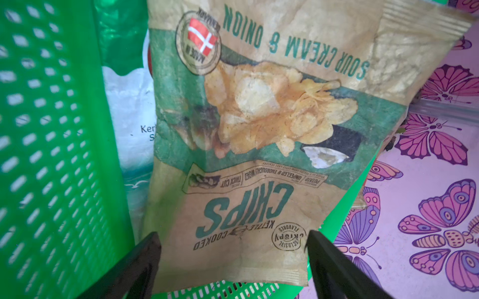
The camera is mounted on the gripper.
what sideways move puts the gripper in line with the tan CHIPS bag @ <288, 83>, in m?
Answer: Roughly 0.035 m to the right for the tan CHIPS bag @ <288, 83>.
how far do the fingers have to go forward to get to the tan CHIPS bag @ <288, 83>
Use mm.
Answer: Estimated 56 mm.
